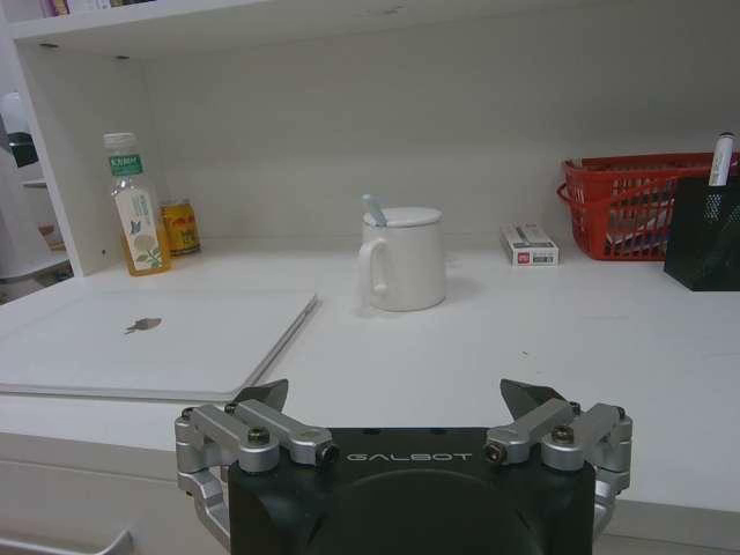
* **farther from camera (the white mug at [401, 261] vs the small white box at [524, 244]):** the small white box
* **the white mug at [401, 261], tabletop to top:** 94mm
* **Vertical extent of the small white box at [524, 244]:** 27mm
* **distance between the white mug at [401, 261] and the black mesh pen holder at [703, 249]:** 308mm
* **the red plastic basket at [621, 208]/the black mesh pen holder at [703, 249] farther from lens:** the red plastic basket
